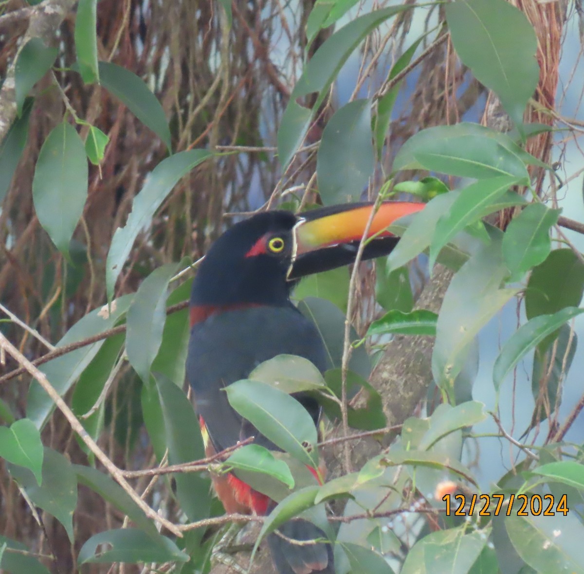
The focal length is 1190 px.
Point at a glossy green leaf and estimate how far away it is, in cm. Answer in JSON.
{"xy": [323, 78], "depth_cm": 87.3}
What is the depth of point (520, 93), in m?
0.821
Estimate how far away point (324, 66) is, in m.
0.874
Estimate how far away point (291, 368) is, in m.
0.829
